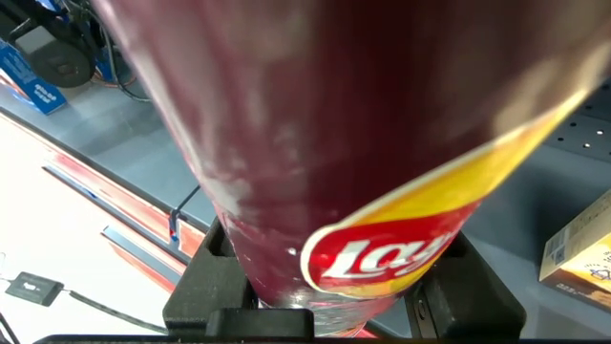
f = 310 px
Q: What is the depth value of the spot at 530,188? No need to be exact.
A: 0.32m
Q: How much distance separates the camera from the spot at 587,272? No need to be exact.
A: 0.23m
Q: how about the spot at 521,292, is it farther than 0.14m from the camera
A: yes
